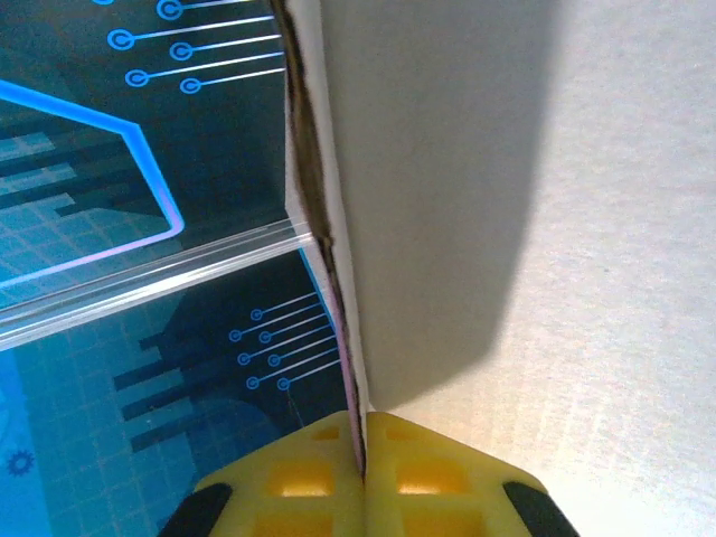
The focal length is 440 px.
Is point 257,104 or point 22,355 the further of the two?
point 22,355

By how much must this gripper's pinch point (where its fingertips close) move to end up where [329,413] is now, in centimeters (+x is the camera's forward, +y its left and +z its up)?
(52.9, 4.4, -16.5)

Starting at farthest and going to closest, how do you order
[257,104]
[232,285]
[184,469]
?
[232,285], [184,469], [257,104]

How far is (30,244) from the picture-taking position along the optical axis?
0.48m

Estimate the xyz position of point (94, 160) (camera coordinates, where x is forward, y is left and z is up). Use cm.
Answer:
(40.9, 25.0, 10.6)

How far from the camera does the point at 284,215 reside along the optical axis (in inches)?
26.01

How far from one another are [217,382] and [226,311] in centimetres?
10.3

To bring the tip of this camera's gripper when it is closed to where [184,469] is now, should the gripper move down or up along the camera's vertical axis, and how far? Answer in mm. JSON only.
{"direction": "down", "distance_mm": 223}

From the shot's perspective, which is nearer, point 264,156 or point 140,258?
point 264,156

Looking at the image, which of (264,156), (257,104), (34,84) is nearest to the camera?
(34,84)

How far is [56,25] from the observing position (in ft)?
0.94

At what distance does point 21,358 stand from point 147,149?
0.38m

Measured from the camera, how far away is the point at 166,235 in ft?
1.89

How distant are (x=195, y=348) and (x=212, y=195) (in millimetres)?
229

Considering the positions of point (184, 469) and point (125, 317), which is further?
point (125, 317)

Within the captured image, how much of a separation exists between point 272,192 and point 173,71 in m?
0.24

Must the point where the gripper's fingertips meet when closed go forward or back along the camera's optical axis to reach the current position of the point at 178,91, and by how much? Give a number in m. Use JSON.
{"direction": "forward", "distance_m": 0.283}

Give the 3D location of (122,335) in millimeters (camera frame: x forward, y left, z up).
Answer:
(615, 336, -88)

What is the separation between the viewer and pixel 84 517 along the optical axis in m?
0.53

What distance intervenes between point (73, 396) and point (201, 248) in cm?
25.8

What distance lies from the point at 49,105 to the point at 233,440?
0.44m

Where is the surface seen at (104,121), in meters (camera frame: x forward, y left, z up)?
(0.373, 0.219, 0.130)

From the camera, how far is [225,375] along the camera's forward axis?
619 mm

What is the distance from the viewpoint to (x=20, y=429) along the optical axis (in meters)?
0.56

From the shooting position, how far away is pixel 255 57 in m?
0.38

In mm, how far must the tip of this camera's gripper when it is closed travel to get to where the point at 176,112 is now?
392

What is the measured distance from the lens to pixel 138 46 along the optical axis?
0.32 metres
